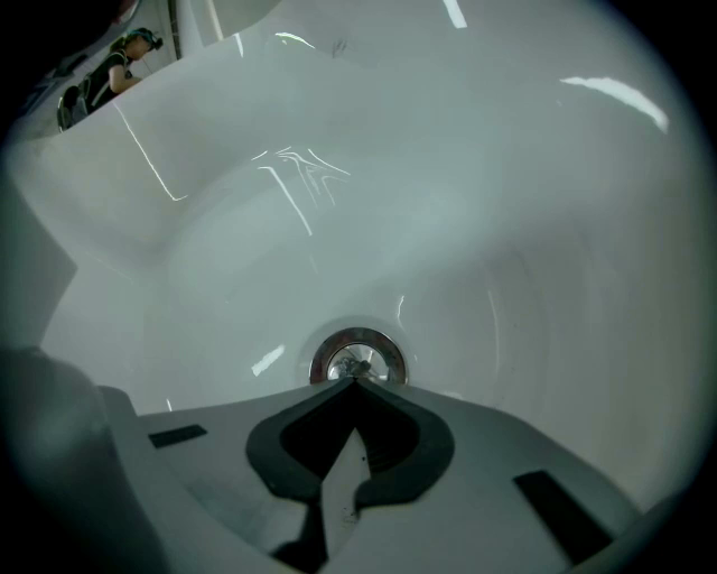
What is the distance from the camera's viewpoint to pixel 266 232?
275mm

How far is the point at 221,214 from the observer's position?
294 millimetres

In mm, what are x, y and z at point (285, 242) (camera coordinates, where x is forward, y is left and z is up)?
(270, 123, 76)

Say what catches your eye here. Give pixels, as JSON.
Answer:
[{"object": "round chrome drain stopper", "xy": [360, 358]}, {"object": "white bathtub", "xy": [471, 202]}]

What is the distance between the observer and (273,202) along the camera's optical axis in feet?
0.946

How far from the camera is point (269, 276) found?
261mm

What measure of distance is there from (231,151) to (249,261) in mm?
362

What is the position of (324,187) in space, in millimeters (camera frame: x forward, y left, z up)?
(282, 62, 182)

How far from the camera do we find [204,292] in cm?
25.8

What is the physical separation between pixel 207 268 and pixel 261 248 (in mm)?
128

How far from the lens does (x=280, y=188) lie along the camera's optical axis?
0.963ft

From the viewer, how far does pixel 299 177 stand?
0.957 feet

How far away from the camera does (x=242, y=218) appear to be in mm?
285
